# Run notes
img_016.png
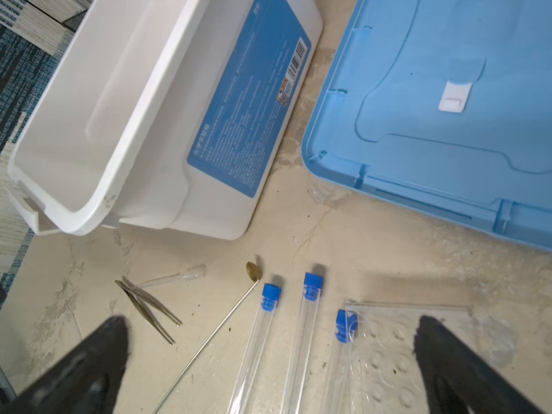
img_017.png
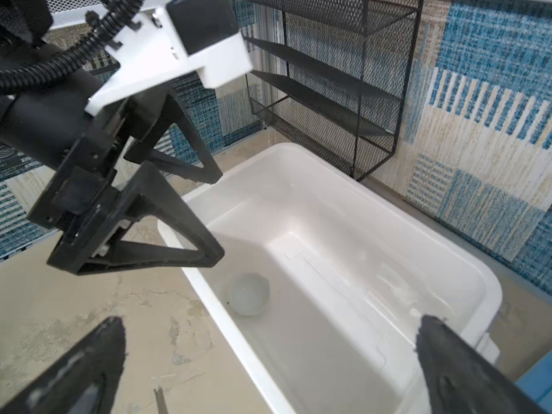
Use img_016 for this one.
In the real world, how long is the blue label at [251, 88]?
~7 in
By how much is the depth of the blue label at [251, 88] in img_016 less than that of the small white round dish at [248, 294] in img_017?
8 in
